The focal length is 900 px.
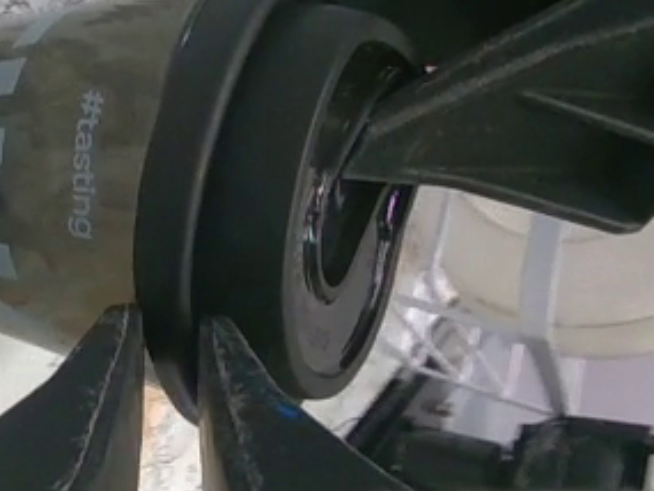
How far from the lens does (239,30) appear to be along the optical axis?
0.463 feet

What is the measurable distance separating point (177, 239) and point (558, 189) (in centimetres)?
9.7

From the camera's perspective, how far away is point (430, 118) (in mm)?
171

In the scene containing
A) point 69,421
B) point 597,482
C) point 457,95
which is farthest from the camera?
point 597,482

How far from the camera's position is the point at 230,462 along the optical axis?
8.6 cm

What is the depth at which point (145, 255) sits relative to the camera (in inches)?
5.45

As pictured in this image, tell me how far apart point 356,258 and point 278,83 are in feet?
0.161

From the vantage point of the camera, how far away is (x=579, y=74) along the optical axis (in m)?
0.180

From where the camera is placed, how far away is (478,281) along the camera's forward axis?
499 millimetres

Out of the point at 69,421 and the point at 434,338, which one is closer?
the point at 69,421

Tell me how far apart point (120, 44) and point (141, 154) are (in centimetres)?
2.3

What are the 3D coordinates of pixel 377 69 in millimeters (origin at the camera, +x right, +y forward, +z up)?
(9, 167, 32)

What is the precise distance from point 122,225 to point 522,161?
0.089 m

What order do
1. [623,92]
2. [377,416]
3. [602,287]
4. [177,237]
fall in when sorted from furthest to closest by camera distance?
[377,416]
[602,287]
[623,92]
[177,237]

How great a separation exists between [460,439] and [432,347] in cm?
7.2

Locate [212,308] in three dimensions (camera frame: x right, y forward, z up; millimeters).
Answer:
(-18, 143, -10)

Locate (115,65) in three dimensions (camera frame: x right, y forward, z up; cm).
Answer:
(-3.6, 15.0, 3.1)

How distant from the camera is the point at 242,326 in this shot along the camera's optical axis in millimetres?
144

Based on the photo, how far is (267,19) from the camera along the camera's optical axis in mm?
150

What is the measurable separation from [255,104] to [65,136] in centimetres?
3.5

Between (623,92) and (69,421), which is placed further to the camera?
(623,92)

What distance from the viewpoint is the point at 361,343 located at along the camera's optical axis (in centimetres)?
18.9

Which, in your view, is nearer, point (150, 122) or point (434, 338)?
point (150, 122)
